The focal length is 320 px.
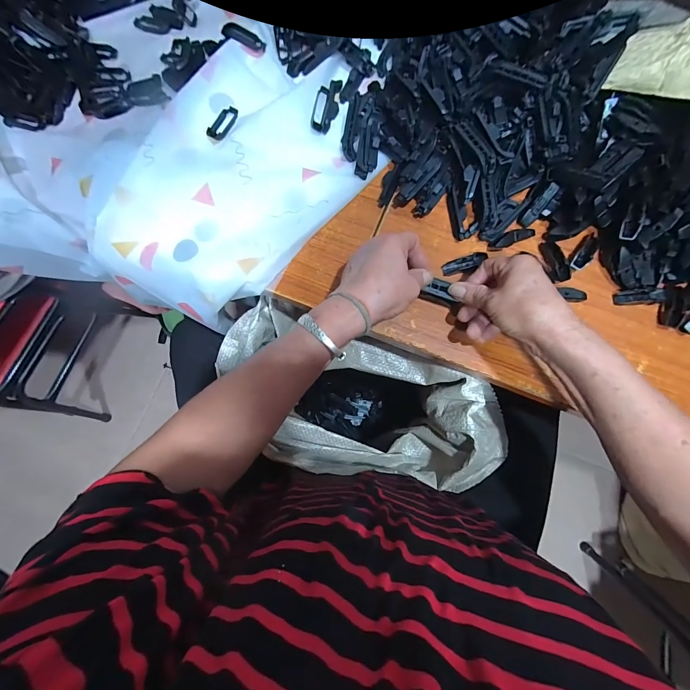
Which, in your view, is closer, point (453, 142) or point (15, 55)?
point (453, 142)

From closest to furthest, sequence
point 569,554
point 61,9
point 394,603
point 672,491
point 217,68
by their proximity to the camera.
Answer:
point 394,603
point 672,491
point 217,68
point 61,9
point 569,554

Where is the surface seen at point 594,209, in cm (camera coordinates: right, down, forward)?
(27.9, -15.2, 36.1)

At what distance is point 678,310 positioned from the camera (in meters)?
0.355

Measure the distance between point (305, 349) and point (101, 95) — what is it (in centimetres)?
49.4

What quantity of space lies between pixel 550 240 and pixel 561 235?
0.013 meters

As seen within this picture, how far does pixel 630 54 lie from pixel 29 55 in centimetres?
73.1

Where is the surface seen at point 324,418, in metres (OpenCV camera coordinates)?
(-0.044, 0.153, 0.676)

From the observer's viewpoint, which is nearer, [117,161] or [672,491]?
[672,491]

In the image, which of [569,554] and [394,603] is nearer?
[394,603]

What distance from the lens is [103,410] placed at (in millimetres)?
969

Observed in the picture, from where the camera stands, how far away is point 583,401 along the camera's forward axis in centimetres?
27.3

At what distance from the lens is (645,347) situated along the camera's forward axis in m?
0.365

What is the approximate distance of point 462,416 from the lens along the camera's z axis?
0.390 metres

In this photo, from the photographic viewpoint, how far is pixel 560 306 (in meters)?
0.274

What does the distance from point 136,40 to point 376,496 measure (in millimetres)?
680

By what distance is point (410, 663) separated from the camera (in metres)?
0.159

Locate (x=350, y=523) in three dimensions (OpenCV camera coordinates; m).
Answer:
(0.004, 0.123, 0.223)

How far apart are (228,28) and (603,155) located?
49.0 cm

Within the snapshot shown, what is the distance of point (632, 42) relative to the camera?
348 mm

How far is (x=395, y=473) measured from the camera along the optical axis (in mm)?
406

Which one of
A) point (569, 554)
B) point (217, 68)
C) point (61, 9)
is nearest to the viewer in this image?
point (217, 68)

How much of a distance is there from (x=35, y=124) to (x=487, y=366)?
670 mm
